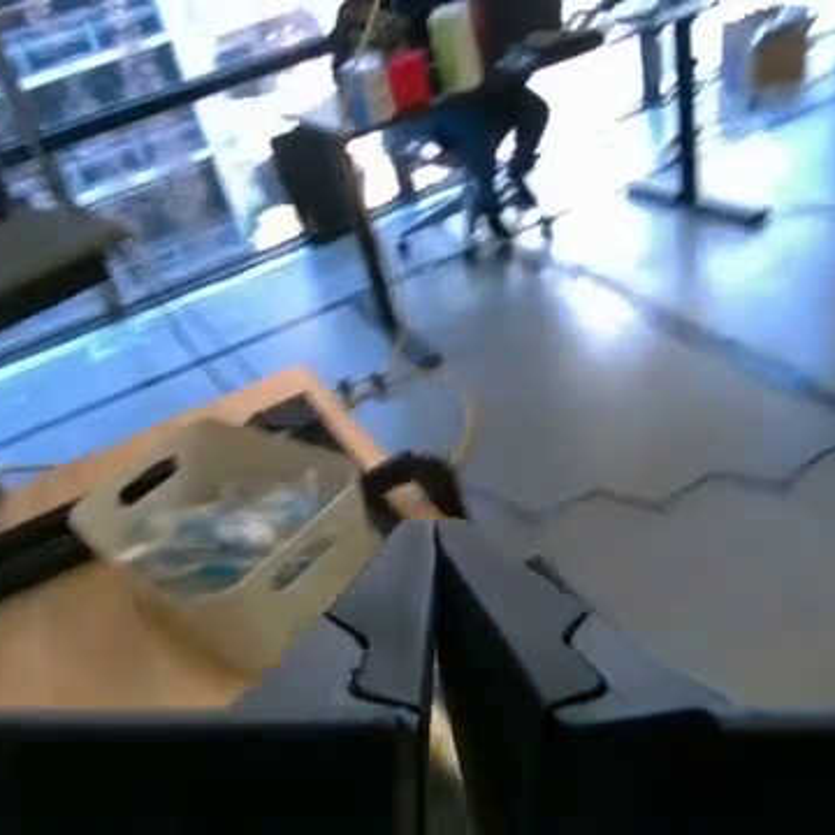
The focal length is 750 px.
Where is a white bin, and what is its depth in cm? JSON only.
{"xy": [249, 618], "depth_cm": 44.8}
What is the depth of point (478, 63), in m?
2.203
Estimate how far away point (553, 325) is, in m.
2.539
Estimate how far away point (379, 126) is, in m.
2.124
